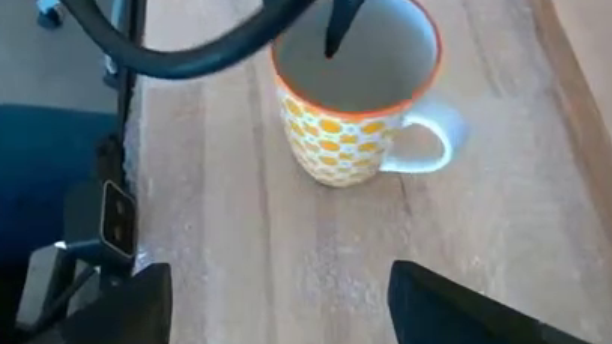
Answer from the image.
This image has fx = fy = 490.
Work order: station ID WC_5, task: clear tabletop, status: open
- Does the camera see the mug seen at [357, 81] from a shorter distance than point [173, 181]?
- Yes.
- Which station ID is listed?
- WC_5
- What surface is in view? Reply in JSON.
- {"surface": "table", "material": "light wood"}
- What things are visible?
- A patterned mug, a wooden tabletop, dark gripper fingers, a thick black curved object and a small dark boxy device are visible.
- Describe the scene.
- A white mug with a yellow-orange pattern and an orange rim stands on a light wooden surface. Dark gripper parts reach in from the bottom edge, and a thick black curved object crosses the top. On the left, past the table's edge, there is a small dark device and a blue area.
